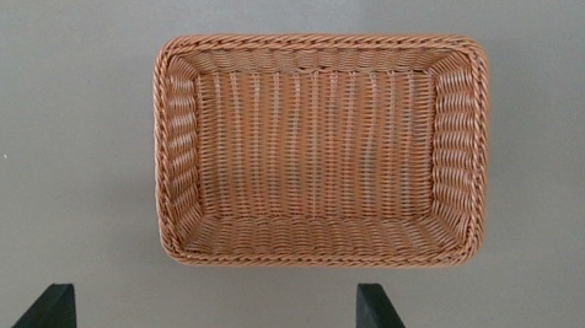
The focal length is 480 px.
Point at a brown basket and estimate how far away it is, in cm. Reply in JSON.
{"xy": [312, 149], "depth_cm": 54.8}
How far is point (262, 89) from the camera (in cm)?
54.4
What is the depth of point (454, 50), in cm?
48.0
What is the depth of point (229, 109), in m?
0.546
